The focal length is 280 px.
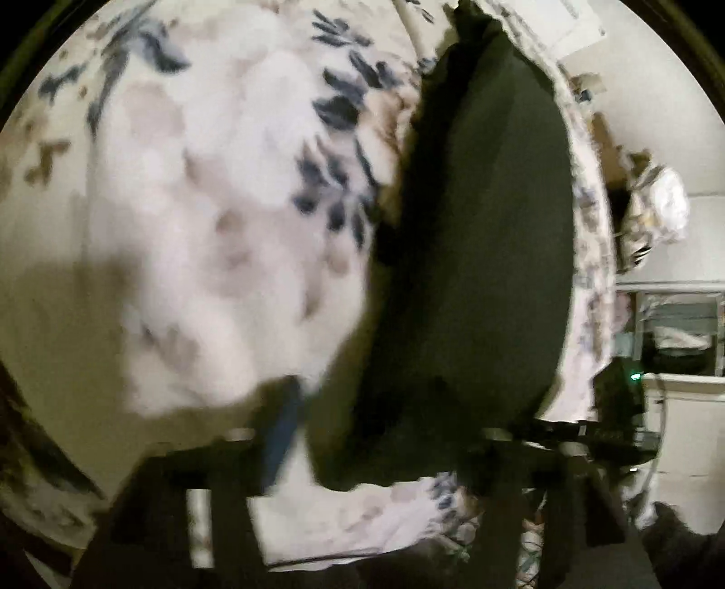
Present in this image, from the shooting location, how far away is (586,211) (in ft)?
1.14

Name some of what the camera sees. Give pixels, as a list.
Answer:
- white floral blanket (204, 204)

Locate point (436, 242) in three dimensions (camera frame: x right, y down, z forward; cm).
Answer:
(3.4, -3.1, 12.7)

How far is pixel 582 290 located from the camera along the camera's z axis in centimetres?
30.7

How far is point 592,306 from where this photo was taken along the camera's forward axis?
331 mm

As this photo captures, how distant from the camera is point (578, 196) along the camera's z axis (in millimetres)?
339

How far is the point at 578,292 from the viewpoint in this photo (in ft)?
0.98

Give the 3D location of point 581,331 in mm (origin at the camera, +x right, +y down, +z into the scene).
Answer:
(311, 36, 307)

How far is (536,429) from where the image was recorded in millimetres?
183

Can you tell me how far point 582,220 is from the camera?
33.0 centimetres

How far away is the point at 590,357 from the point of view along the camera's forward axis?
33.3cm
